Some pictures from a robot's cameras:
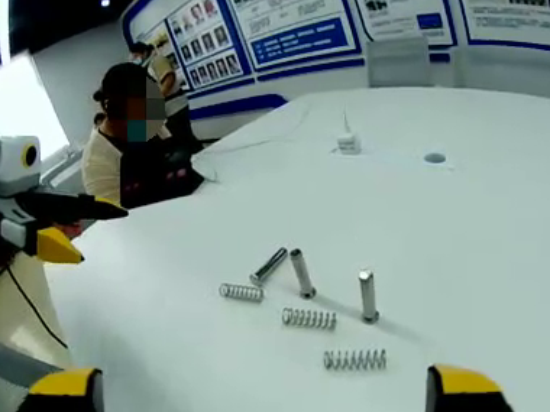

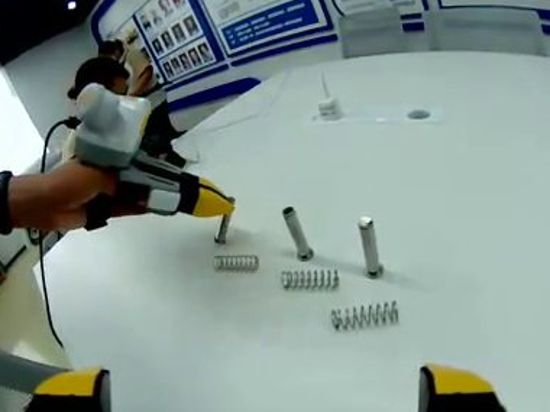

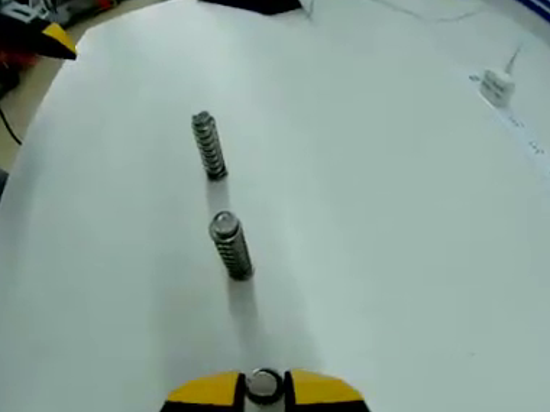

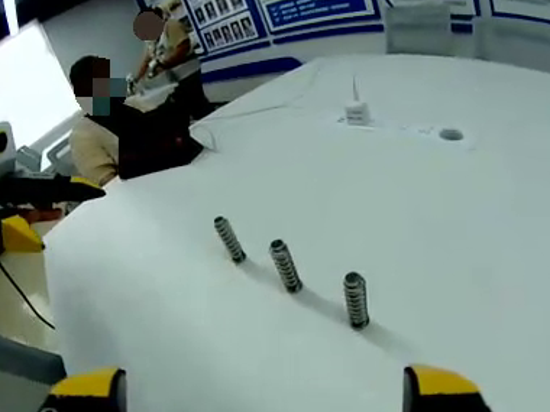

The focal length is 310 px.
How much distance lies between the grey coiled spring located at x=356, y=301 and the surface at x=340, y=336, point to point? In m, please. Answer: About 0.04 m
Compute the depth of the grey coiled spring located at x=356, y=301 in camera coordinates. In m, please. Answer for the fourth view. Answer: About 0.20 m
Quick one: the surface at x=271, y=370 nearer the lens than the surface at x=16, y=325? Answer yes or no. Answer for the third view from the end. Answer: Yes
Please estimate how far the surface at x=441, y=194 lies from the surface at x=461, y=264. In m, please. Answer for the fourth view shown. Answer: About 0.11 m
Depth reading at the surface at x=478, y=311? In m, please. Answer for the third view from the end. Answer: About 0.18 m
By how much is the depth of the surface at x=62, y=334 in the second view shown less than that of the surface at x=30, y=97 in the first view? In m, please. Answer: 2.71 m
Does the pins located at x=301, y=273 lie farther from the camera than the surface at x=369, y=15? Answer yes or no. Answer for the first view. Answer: No
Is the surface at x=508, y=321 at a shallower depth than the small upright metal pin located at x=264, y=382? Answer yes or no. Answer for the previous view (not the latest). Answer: No
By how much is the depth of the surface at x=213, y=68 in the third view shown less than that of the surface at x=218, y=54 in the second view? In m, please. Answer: 2.45 m
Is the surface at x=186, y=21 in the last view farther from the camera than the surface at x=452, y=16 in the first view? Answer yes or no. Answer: Yes
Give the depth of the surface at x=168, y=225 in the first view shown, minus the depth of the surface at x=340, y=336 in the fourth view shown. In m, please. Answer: 0.32 m
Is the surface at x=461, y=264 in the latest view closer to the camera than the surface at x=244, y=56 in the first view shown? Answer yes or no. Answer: Yes
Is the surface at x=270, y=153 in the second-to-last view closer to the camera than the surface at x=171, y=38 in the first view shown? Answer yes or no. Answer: Yes
